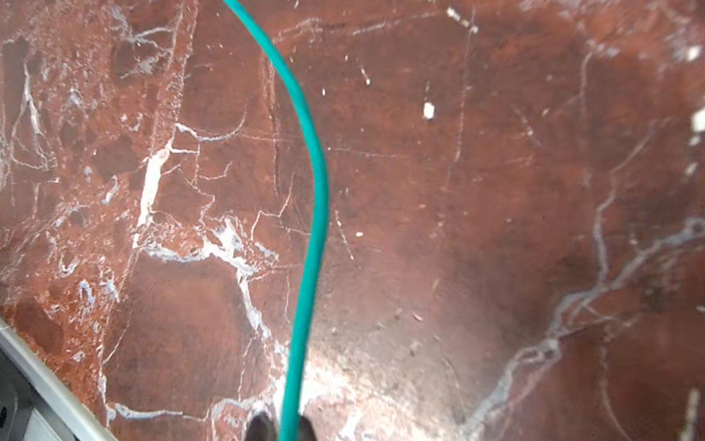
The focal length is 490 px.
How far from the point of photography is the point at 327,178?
0.192 metres

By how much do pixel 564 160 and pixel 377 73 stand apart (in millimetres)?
70

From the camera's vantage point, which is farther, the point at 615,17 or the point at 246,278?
the point at 246,278

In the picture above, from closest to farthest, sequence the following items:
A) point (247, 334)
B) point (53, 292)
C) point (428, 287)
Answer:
1. point (428, 287)
2. point (247, 334)
3. point (53, 292)

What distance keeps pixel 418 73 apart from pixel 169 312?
15.0 cm

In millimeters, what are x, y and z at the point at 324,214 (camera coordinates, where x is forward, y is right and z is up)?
(188, -12, 3)

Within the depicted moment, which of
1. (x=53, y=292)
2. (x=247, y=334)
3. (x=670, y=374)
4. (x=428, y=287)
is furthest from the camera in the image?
(x=53, y=292)

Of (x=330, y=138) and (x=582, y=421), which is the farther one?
(x=330, y=138)

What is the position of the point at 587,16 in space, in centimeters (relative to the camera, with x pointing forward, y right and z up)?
(15.9, 7.1, 6.0)

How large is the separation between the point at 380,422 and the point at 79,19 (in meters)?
0.270

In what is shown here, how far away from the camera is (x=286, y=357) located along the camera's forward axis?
7.73 inches

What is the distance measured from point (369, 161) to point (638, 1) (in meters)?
0.094

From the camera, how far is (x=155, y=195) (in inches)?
9.14

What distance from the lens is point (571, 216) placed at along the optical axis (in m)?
0.159

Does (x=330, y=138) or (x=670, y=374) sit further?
(x=330, y=138)

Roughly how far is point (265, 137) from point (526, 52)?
10.4 centimetres

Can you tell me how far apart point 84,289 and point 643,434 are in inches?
9.54

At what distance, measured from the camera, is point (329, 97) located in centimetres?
19.5

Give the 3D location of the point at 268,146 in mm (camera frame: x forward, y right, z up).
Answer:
(205, -38, 30)

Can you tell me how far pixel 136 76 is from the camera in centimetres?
24.5

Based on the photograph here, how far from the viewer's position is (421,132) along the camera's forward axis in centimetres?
17.8

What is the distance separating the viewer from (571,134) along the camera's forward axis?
160 mm

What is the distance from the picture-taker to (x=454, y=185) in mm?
173
